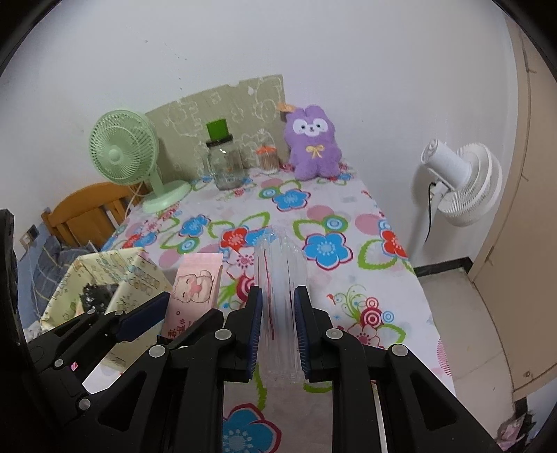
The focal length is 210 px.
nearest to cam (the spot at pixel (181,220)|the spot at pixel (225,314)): the spot at pixel (225,314)
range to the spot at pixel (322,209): 41.7 centimetres
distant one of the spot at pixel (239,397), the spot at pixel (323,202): the spot at pixel (323,202)
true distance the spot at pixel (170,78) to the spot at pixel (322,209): 60.1 centimetres
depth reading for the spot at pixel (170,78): 45.8 centimetres
